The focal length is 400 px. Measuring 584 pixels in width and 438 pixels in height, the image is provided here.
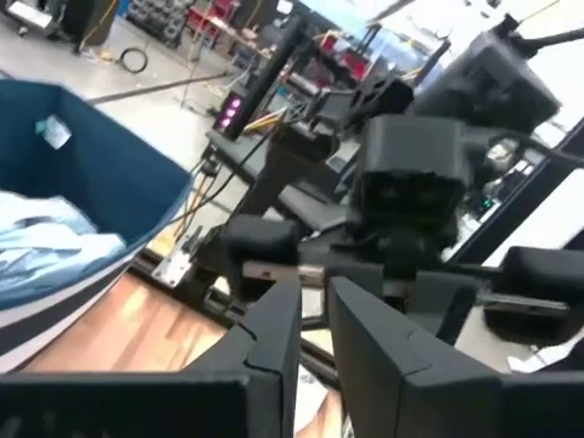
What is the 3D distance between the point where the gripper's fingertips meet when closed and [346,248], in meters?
0.10

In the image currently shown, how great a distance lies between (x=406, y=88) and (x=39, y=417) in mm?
286

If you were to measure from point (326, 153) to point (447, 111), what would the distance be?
327mm

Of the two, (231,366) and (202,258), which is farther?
(202,258)

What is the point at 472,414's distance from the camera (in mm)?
42

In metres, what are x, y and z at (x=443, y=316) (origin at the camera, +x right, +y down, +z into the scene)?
(0.073, 0.048, 0.193)

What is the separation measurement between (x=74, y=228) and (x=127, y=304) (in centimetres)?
19.8

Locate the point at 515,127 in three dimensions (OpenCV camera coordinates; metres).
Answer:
(0.126, -0.052, 0.225)

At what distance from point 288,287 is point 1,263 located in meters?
0.41

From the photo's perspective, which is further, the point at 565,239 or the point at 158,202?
the point at 565,239

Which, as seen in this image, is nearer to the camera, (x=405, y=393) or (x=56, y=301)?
(x=405, y=393)

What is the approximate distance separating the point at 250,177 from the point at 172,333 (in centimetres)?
54.5

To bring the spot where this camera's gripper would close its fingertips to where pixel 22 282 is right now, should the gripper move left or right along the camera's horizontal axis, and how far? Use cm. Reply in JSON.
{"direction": "left", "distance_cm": 28.7}

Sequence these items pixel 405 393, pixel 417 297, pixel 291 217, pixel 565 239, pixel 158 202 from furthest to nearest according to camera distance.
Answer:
1. pixel 565 239
2. pixel 291 217
3. pixel 158 202
4. pixel 417 297
5. pixel 405 393

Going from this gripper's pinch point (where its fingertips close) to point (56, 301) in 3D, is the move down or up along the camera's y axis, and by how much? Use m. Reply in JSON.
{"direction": "down", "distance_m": 0.053}

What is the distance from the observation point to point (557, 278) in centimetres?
18.9

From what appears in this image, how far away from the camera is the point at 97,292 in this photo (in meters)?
0.45

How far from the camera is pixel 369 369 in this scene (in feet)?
0.24

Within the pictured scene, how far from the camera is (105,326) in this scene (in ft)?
2.01

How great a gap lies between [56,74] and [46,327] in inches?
135.70

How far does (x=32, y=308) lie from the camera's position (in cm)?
31.4

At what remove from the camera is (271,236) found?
209 millimetres

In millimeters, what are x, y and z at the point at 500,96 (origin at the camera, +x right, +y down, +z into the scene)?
(113, -66, 216)

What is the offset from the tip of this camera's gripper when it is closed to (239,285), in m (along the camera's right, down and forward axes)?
(-0.038, 0.019, 0.120)

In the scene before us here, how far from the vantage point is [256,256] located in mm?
214

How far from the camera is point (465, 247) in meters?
0.68

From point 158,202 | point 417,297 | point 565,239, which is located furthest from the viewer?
point 565,239
